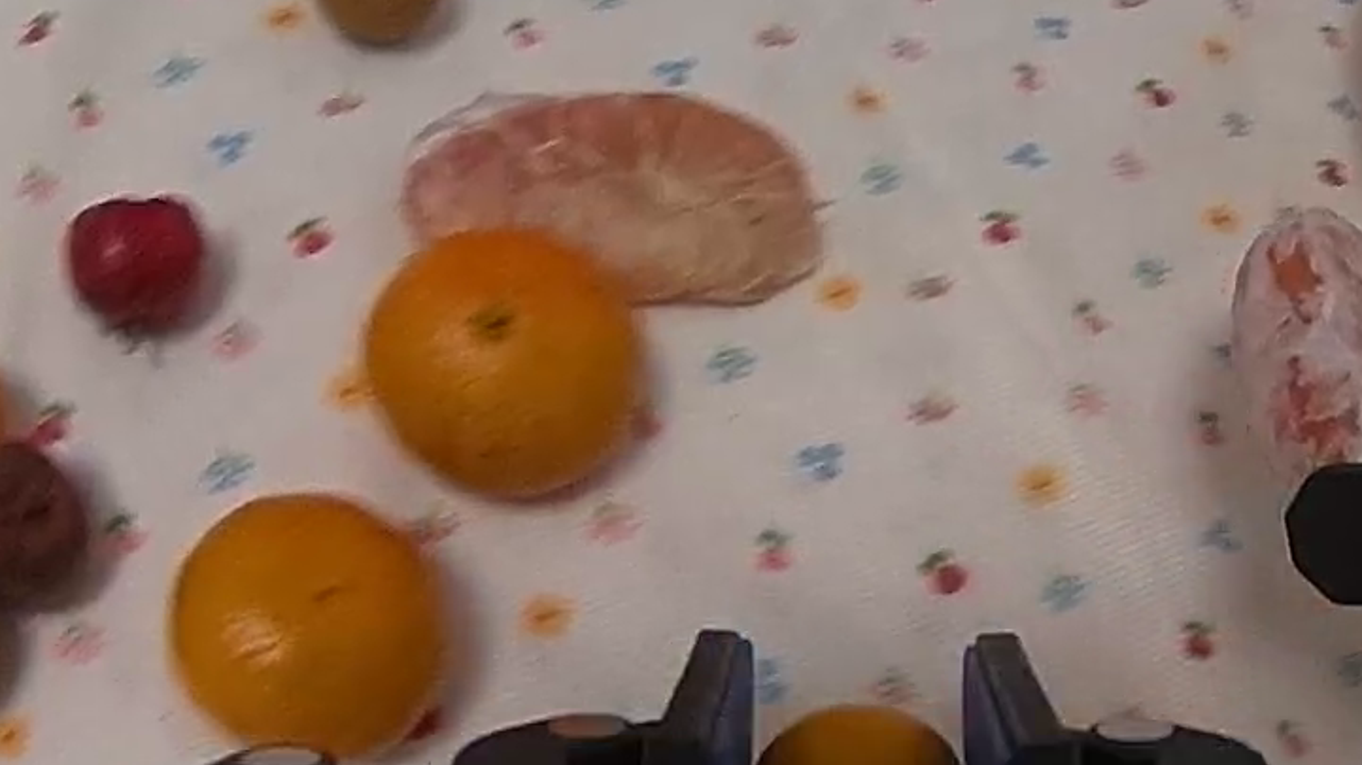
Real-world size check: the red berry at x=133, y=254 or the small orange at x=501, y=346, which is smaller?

red berry

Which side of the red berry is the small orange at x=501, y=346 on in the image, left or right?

right

